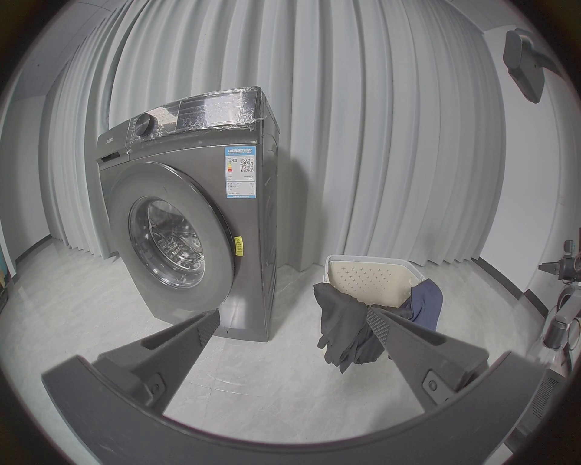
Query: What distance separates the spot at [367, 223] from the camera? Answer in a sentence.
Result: Seen from the camera, the spot at [367, 223] lies at a depth of 91.6 centimeters.
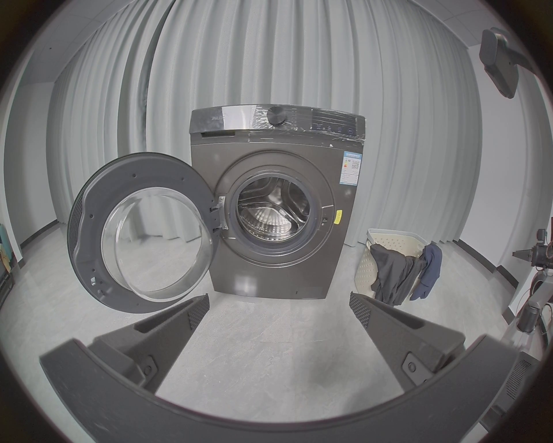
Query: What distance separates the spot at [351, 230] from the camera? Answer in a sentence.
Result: Seen from the camera, the spot at [351, 230] lies at a depth of 115.8 centimeters.
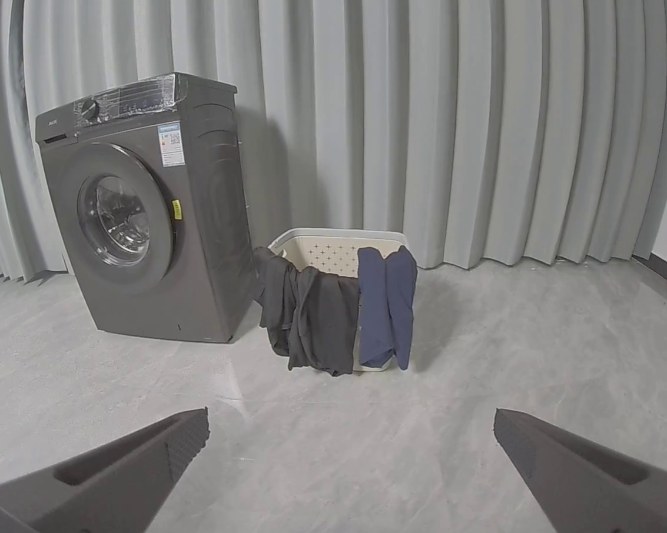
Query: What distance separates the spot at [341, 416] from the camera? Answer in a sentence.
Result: Seen from the camera, the spot at [341, 416] lies at a depth of 73.7 centimeters.
